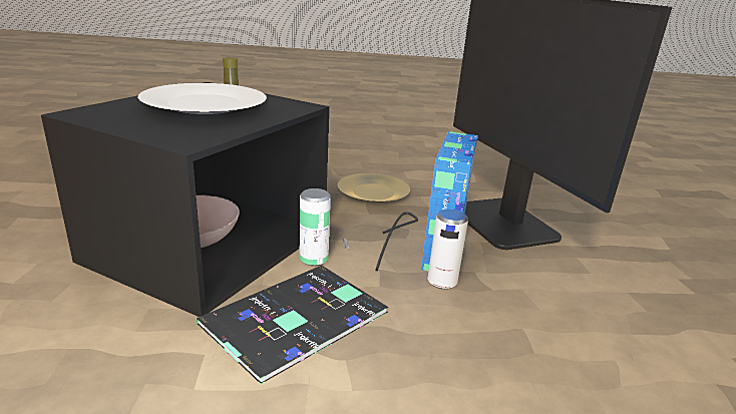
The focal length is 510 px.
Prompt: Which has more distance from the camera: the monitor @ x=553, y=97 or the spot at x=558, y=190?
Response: The spot at x=558, y=190.

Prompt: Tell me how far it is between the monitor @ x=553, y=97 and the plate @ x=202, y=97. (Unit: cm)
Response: ~64.5 centimeters.

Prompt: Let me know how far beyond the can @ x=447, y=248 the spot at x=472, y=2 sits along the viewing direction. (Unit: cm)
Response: ~32.7 centimeters.

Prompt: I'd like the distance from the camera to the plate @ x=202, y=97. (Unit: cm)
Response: ~93.3 centimeters.

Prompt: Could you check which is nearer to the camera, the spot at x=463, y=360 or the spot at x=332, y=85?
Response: The spot at x=463, y=360.

